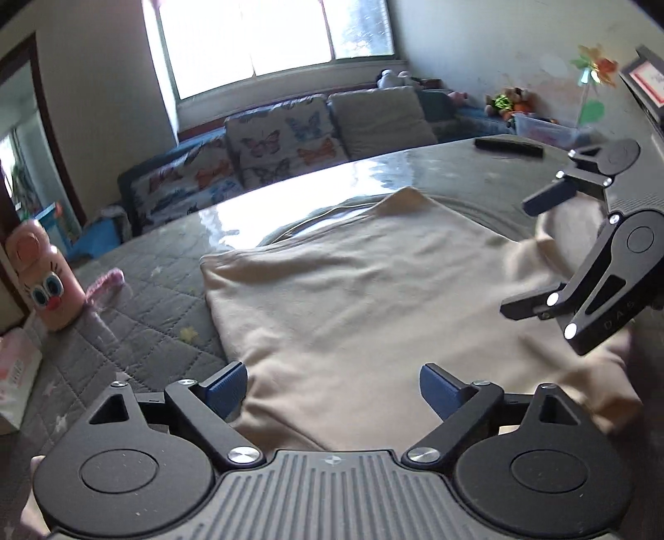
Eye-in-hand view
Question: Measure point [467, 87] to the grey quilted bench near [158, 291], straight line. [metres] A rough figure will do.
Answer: 2.45 m.

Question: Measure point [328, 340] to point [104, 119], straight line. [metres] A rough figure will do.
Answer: 2.03 m.

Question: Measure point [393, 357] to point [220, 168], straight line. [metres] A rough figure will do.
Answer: 1.63 m.

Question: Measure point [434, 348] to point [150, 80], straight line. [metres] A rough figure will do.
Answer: 2.04 m.

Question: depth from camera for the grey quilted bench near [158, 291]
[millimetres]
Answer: 318 mm.

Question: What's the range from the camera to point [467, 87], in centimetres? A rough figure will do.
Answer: 180 cm.

